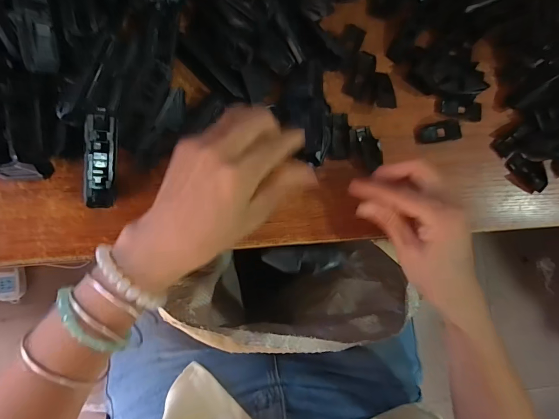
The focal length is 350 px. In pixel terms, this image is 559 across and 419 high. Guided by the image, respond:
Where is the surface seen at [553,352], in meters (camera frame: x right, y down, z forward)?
(0.790, 0.412, 0.957)

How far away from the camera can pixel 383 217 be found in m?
0.260

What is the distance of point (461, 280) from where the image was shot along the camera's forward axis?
0.825 feet

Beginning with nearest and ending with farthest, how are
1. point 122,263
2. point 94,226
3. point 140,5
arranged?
point 122,263, point 140,5, point 94,226

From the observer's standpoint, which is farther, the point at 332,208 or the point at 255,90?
the point at 332,208

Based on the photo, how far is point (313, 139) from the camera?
0.916 feet

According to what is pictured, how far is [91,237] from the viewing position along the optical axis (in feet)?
0.935

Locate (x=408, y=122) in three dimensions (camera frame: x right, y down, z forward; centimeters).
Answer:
(12.1, -8.1, 31.8)

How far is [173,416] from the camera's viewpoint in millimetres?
349

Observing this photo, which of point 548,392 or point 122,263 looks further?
point 548,392

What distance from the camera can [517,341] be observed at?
3.210ft

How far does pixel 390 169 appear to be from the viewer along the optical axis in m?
0.274

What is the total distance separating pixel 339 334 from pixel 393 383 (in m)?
0.090

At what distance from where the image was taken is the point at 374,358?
41.2cm

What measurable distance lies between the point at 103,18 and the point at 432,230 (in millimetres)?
279

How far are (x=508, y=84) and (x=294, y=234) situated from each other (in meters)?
0.254

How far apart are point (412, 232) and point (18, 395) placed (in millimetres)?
289

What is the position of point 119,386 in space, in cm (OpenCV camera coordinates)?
(-18.1, 20.2, 40.9)

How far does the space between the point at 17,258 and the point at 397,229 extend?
291mm

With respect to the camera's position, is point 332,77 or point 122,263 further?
point 332,77

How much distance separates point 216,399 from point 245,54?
0.330 meters

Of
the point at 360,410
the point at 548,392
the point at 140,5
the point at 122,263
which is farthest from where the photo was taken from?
the point at 548,392

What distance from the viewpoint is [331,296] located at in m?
0.457
